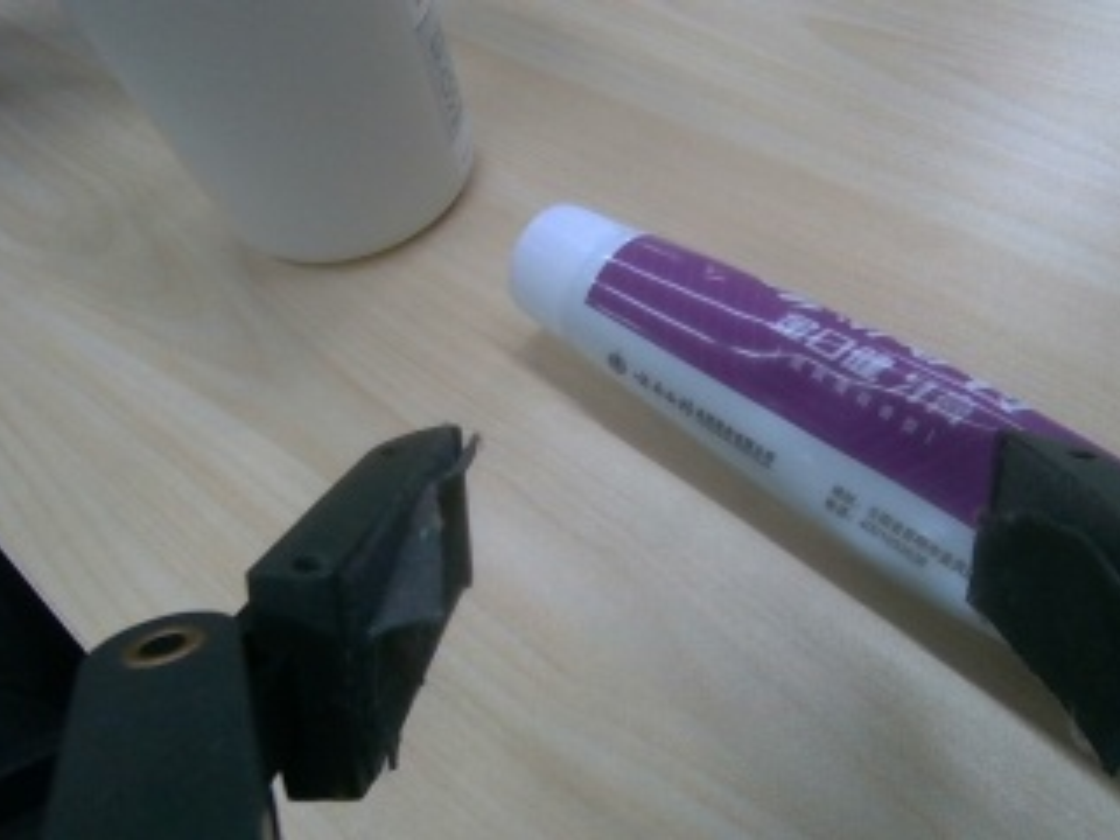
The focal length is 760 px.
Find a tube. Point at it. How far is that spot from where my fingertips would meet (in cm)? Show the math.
Where the fingertips would meet: at (713, 463), depth ≈ 11.2 cm
Tube: at (789, 386), depth ≈ 13.5 cm
Forward = object depth − fingertip depth = 13.5 − 11.2 = 2.3 cm
Right of the fingertips ≈ 1.5 cm
Down from the fingertips ≈ -1.2 cm
Distance = √(forward² + right² + down²) = √(2.3² + 1.5² + (-1.2)²) = 3.0 cm
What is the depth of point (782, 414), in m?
0.135
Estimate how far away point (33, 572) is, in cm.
15.7
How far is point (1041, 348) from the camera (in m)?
0.168
